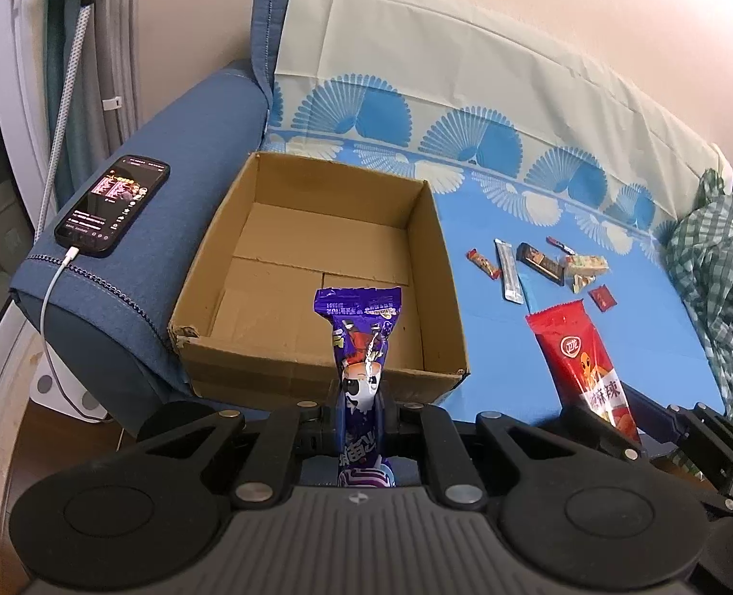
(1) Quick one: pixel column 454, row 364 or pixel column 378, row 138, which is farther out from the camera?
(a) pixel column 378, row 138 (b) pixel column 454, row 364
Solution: a
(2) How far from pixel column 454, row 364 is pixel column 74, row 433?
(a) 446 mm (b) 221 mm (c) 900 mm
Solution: c
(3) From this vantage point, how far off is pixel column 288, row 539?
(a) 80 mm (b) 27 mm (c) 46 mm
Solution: c
